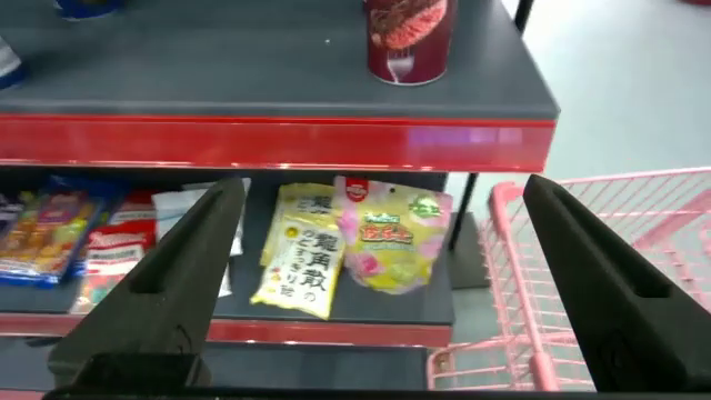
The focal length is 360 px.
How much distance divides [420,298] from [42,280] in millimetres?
654

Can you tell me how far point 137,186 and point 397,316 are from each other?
620 mm

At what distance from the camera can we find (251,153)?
0.914 feet

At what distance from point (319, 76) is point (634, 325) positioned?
272mm

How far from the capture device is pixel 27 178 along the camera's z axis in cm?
78.6

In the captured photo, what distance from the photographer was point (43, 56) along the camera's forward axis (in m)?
0.342

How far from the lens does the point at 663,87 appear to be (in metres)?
1.867

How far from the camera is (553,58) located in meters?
2.051

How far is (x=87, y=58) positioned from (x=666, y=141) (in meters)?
2.101

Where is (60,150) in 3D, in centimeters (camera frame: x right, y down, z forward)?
(-23.3, -4.2, 28.8)

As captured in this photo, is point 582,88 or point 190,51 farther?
point 582,88

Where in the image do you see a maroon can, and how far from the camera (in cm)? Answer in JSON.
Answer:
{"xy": [406, 40], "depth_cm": 25.6}

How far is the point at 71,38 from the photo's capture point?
367 millimetres

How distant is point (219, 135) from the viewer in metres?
0.274

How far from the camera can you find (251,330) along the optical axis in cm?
61.9

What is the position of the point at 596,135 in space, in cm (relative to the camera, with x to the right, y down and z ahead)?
(111.3, -31.4, 167.3)

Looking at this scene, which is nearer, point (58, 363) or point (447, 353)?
point (58, 363)

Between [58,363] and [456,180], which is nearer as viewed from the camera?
[58,363]

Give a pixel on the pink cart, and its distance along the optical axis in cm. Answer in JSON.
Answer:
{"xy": [538, 371], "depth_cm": 35.2}
